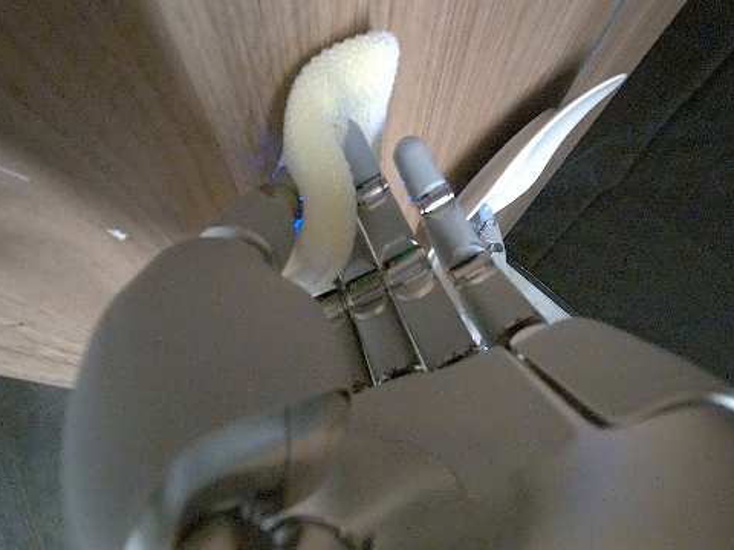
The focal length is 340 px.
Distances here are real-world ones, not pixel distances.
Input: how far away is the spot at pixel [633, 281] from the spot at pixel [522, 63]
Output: 74.6 centimetres.
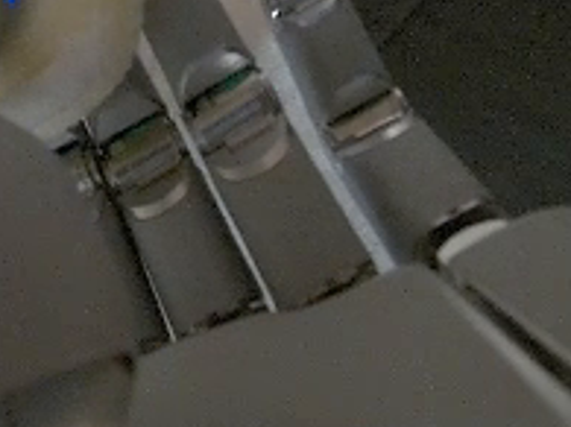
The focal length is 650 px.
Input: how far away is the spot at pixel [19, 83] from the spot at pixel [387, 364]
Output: 6.5 centimetres.
